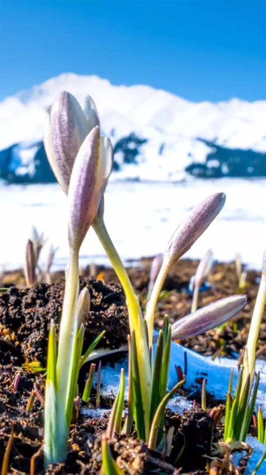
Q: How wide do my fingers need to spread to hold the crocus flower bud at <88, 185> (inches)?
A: 0.4 inches
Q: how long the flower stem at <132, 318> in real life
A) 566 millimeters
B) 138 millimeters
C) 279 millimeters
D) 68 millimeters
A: D
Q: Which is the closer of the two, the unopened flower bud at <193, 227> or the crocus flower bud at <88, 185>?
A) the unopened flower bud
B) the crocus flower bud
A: B
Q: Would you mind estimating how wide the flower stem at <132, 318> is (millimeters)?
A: 4 millimeters
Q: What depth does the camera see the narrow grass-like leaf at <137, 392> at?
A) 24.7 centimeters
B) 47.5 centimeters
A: A
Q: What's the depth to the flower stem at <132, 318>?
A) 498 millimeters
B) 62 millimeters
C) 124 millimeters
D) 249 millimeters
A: D
